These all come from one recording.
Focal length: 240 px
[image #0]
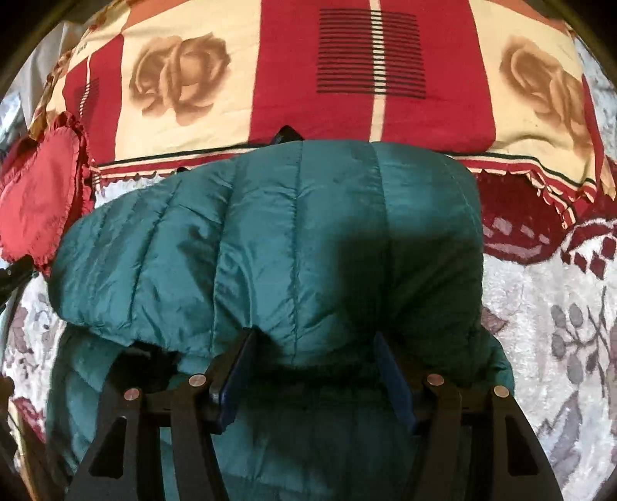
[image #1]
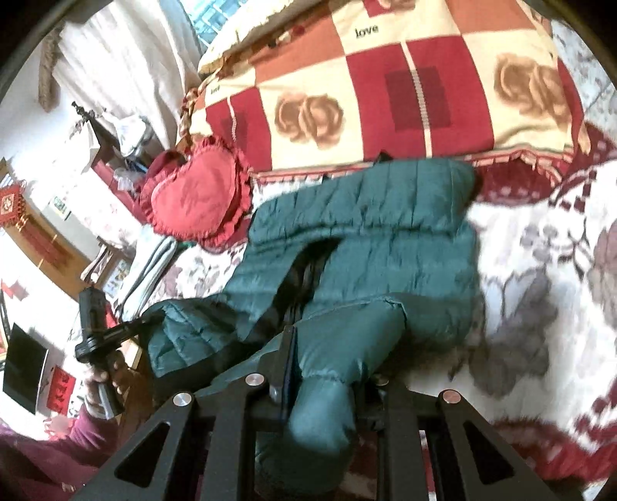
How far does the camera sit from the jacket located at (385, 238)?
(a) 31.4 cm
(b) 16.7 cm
(a) 31.4 cm
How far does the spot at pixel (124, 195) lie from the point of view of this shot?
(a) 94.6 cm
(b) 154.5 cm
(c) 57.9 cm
(a) 94.6 cm
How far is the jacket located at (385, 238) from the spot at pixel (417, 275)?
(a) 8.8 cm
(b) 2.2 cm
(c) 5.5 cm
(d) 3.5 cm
(a) 8.8 cm
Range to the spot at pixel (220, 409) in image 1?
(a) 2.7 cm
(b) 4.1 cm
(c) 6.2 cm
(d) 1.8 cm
(c) 6.2 cm
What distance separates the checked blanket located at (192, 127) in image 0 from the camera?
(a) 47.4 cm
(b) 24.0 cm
(b) 24.0 cm
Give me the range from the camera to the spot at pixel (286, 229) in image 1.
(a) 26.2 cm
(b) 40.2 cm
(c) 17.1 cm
(b) 40.2 cm
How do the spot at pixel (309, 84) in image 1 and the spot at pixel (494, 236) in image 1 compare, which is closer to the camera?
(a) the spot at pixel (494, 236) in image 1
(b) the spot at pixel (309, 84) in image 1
(a) the spot at pixel (494, 236) in image 1
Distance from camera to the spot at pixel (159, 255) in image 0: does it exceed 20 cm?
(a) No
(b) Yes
(a) No
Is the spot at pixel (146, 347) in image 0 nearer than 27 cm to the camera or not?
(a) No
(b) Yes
(b) Yes
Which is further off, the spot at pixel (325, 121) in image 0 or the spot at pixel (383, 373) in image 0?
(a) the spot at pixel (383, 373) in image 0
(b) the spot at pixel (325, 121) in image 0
(b) the spot at pixel (325, 121) in image 0
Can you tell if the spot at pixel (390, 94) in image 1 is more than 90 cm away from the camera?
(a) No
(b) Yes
(a) No
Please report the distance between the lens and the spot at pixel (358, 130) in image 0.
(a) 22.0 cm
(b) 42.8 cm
(a) 22.0 cm
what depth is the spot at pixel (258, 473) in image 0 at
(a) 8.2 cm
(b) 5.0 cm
(a) 8.2 cm
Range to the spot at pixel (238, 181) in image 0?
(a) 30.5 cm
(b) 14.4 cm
(b) 14.4 cm
